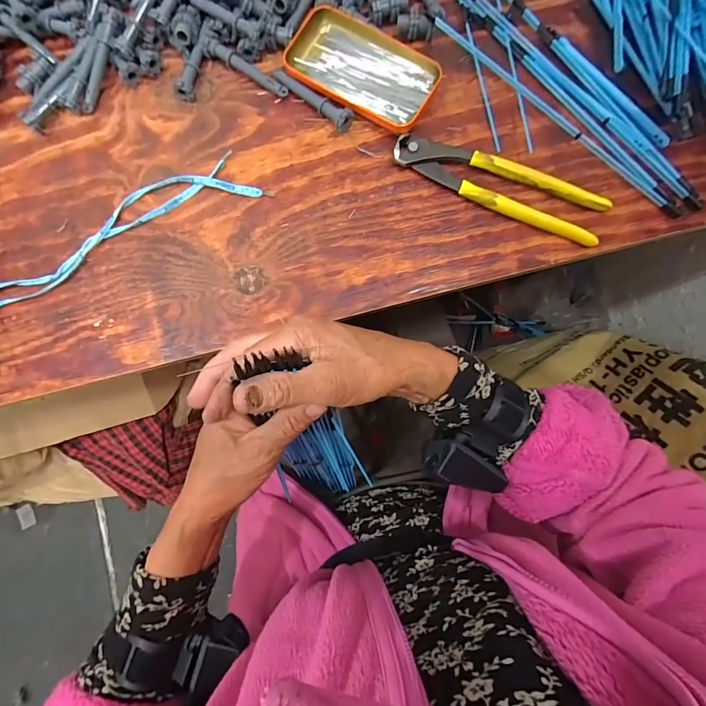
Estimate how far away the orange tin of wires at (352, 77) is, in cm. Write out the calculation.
Edges: (296, 32), (426, 105)
Actual size ≈ 14.7 cm
Size in the image = sqrt((426 - 296)^2 + (105 - 32)^2) = 149 px
Focal length ≈ 400 px
Distance = focal length * actual size / size in the image = 400 * 14.7 / 149 = 39.5 cm
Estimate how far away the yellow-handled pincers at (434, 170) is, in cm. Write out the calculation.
Edges: (393, 156), (596, 236)
Actual size ≈ 20.4 cm
Size in the image = sqrt((596 - 393)^2 + (236 - 156)^2) = 218 px
Distance = focal length * actual size / size in the image = 400 * 20.4 / 218 = 37.4 cm
